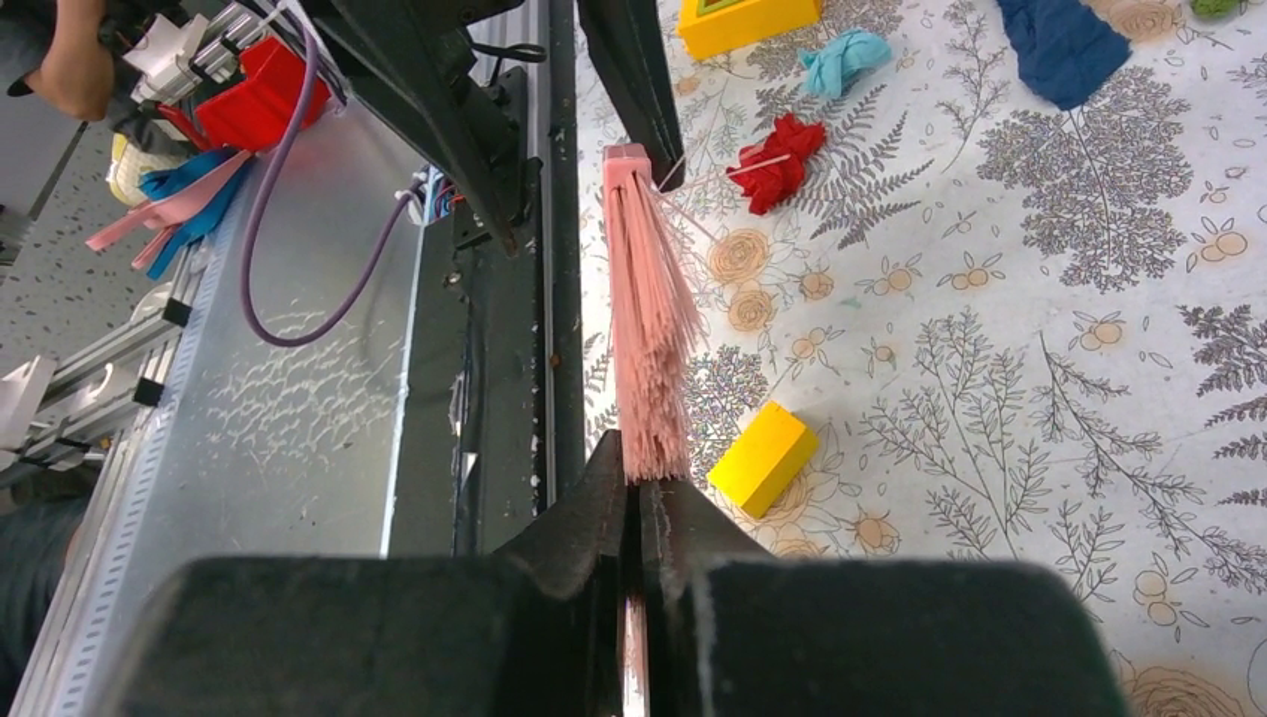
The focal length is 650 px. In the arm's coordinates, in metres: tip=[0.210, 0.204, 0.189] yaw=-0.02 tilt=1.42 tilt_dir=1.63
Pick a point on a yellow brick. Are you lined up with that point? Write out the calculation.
Yellow brick: at (771, 451)
Spot straight below the gripper: (836, 586)
Offset right in the picture ≈ -0.015 m
Offset up in the picture ≈ 0.059 m
Picture right, in the arm's axes = (cos(yaw), sin(yaw)) = (cos(-0.02), sin(-0.02)) = (1.000, -0.020)
Picture up, in the arm's axes = (-sin(yaw), cos(yaw)) = (0.020, 1.000)
Move = offset right · picture right + offset up · picture up = -0.015 · (1.000, -0.020) + 0.059 · (0.020, 1.000) = (-0.014, 0.059) m
Target = tip + move = (0.210, 0.204) + (-0.014, 0.059) = (0.196, 0.263) m
Distance to move = √((-0.014)² + 0.059²) = 0.061 m
Lined up (within 0.02 m)? 0.061 ≥ 0.02, so no
